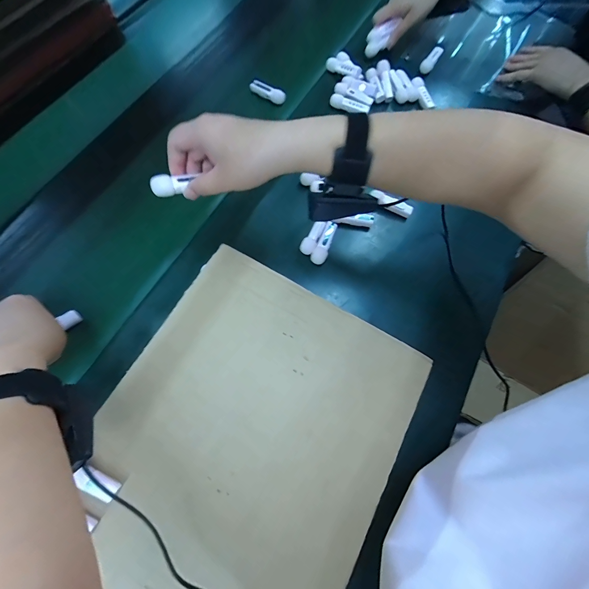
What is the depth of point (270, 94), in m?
0.508
